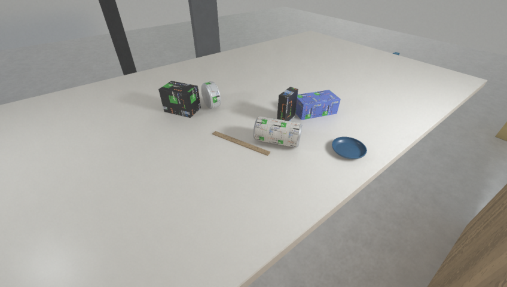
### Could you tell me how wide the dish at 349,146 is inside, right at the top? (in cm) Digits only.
8.4

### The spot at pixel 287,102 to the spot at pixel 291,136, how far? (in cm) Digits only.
12.1

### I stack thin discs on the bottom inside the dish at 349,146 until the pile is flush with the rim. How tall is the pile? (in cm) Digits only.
1.2

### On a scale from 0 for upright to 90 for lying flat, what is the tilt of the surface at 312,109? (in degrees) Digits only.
0

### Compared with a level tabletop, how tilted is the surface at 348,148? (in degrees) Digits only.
0

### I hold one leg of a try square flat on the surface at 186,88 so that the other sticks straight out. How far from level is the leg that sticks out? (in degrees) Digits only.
90

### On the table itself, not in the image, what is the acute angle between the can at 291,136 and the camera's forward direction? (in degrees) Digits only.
74

